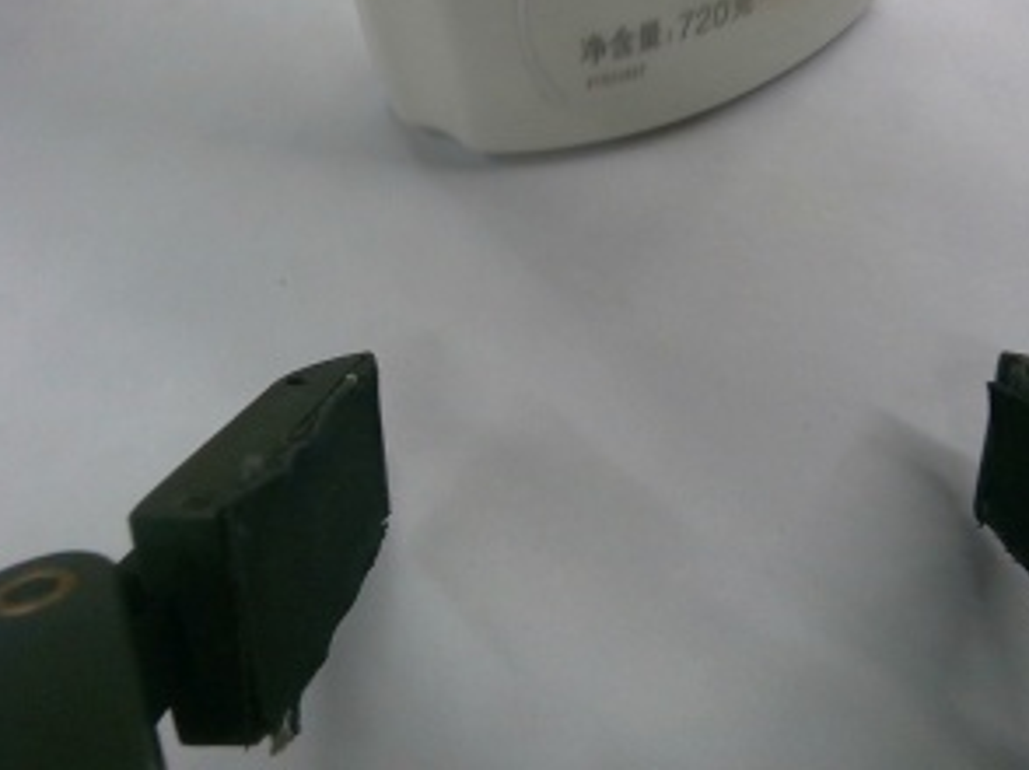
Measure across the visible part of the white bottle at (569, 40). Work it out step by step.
Actual size ~ 8.2 cm
Edge pixels: (372, 40), (831, 40)
Size in pixels = 831 - 372 = 459 px
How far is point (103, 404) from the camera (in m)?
0.120
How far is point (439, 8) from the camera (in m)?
0.110
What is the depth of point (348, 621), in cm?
10.4
